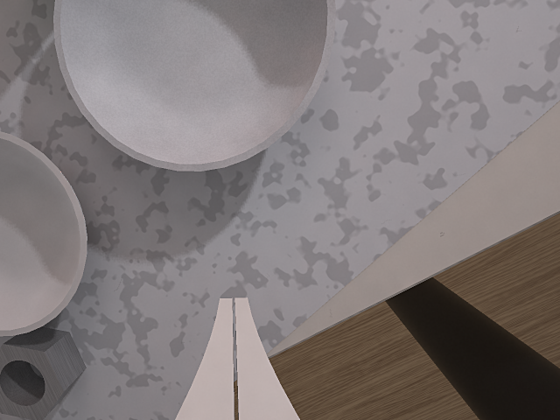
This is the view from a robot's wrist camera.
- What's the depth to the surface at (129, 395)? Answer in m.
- Close to 0.187 m.
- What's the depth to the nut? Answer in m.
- Close to 0.183 m.
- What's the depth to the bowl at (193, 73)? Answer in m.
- Close to 0.157 m.
